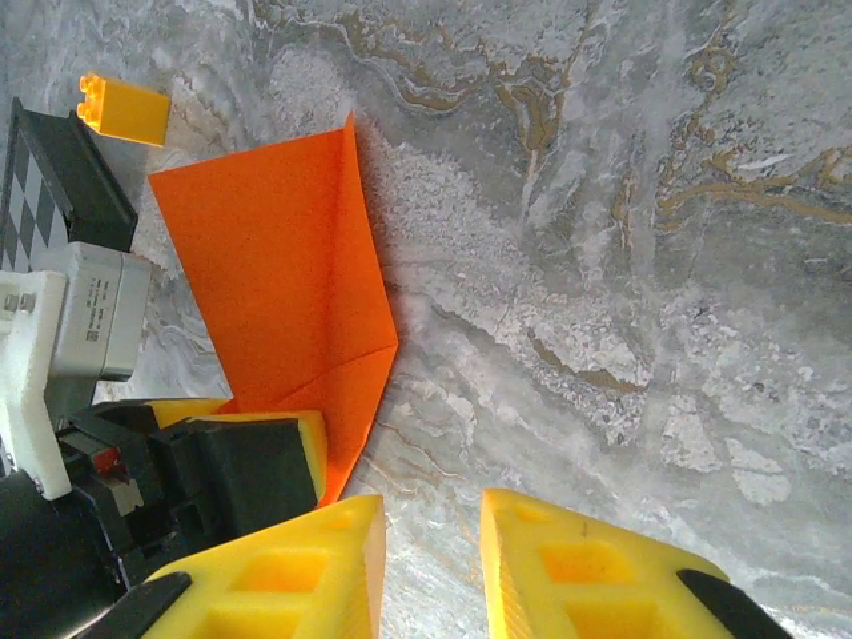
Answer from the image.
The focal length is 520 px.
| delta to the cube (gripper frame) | Left by 18.7 centimeters, then up by 5.5 centimeters, then forward by 27.3 centimeters |
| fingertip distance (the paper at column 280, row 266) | 15.1 centimeters |
